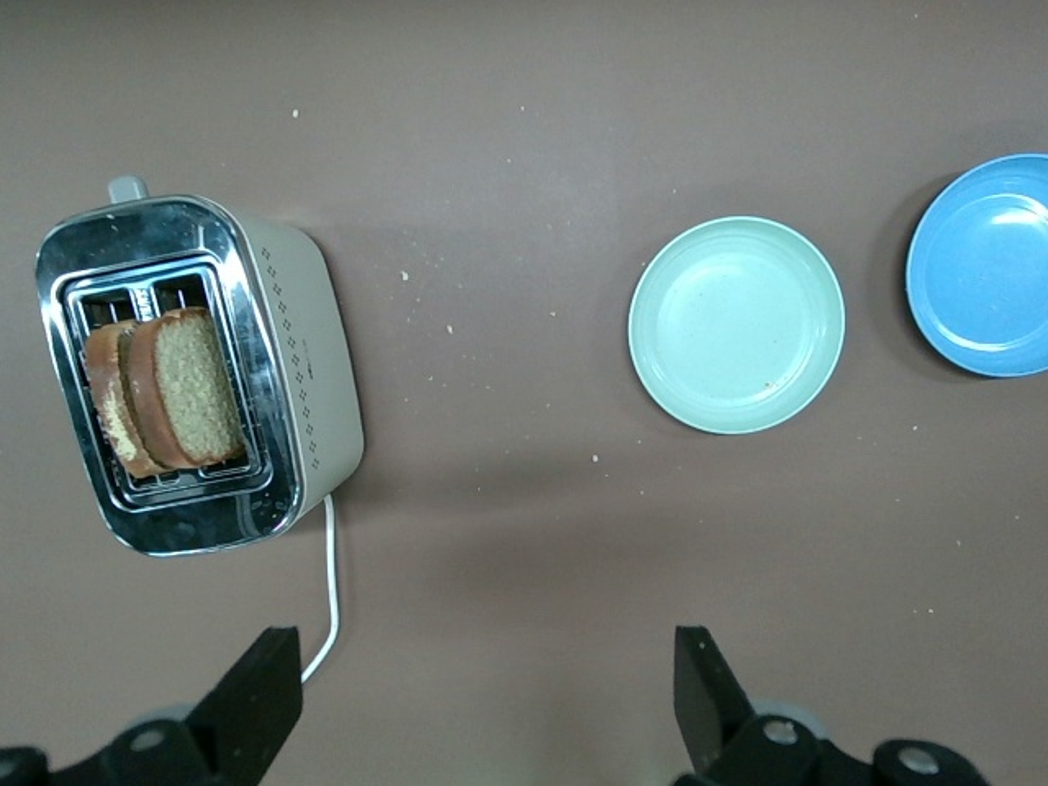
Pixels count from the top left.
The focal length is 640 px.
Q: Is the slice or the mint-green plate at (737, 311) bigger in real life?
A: mint-green plate
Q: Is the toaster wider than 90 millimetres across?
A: Yes.
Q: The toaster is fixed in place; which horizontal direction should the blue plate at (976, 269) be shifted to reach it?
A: left
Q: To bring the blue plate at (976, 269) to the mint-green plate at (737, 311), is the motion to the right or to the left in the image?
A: left
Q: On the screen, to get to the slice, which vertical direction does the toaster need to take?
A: down
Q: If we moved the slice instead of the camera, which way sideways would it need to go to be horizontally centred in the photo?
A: right
